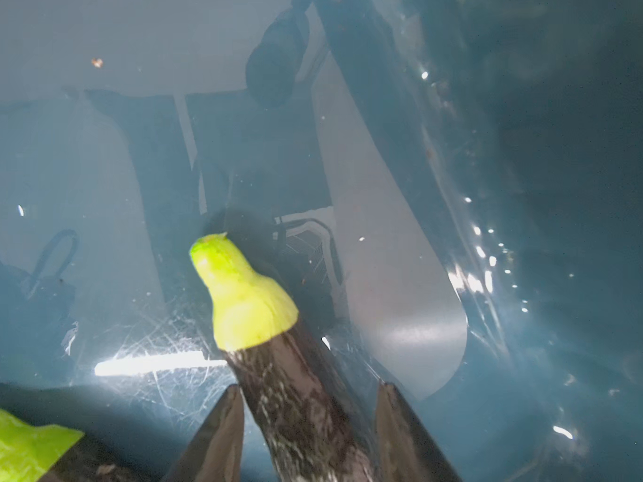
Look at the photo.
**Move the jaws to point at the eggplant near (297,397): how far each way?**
Left 0.4 centimeters, up 0.4 centimeters.

